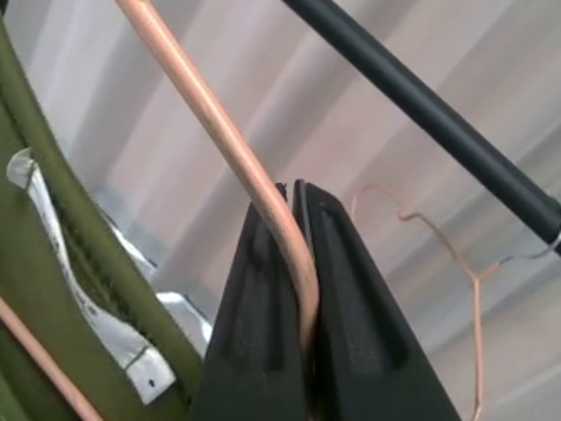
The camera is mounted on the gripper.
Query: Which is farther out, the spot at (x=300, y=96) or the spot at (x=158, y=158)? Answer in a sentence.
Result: Of the pair the spot at (x=300, y=96) and the spot at (x=158, y=158), the one farther out is the spot at (x=158, y=158).
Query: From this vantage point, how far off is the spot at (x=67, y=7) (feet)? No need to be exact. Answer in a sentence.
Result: The camera sees the spot at (x=67, y=7) at a depth of 5 feet.
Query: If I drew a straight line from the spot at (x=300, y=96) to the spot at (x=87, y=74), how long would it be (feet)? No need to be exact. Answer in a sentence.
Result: The spot at (x=300, y=96) and the spot at (x=87, y=74) are 2 feet apart.
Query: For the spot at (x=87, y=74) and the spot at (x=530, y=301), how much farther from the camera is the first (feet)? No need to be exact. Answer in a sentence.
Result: Along the optical axis, the spot at (x=87, y=74) lies beyond the spot at (x=530, y=301) by 1 foot.
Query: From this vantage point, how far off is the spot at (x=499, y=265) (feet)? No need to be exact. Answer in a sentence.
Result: The estimated depth of the spot at (x=499, y=265) from the camera is 3 feet.
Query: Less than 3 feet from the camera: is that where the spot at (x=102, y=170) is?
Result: nope
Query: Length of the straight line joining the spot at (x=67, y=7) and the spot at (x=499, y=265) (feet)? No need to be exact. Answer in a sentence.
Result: The straight-line distance between the spot at (x=67, y=7) and the spot at (x=499, y=265) is 4 feet.
